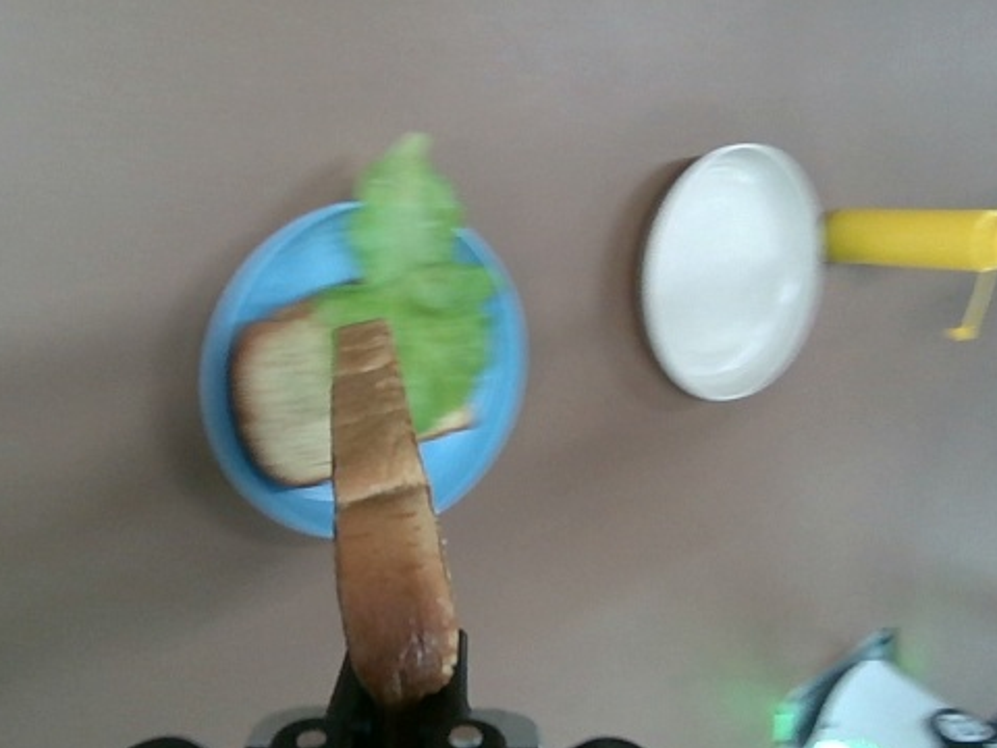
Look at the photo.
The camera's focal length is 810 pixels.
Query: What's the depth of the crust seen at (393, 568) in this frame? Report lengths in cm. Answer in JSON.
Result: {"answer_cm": 13.5}
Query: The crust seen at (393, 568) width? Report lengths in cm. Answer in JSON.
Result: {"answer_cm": 1.7}
